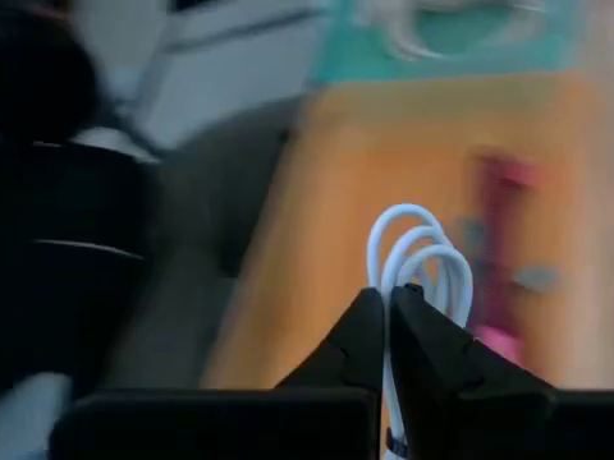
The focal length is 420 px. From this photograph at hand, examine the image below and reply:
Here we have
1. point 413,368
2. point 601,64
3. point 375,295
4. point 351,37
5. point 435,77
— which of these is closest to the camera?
point 413,368

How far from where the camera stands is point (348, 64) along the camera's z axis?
1.314 ft

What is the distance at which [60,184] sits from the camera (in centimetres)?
55.3

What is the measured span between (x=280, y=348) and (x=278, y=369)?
0.02m

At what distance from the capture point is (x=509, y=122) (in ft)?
0.98

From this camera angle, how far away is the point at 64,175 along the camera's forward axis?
56.0 cm

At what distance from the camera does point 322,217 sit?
0.35 m

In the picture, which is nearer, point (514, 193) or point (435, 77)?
point (514, 193)

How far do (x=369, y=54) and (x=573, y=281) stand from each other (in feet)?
0.90

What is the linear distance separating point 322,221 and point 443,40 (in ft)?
0.64

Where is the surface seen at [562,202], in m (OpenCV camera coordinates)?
(0.168, -0.018, 0.258)

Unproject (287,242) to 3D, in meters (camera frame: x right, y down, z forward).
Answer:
(-0.016, 0.010, 0.343)

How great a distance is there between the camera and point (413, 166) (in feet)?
1.06

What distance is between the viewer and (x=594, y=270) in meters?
0.23

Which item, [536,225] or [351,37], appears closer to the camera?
[536,225]

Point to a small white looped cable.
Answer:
[417,261]

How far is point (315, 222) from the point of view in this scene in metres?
0.35

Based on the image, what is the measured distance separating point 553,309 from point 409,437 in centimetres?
20.3

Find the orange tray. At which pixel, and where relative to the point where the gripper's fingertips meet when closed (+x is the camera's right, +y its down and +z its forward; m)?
(314, 203), offset (-0.013, -0.042, 0.249)
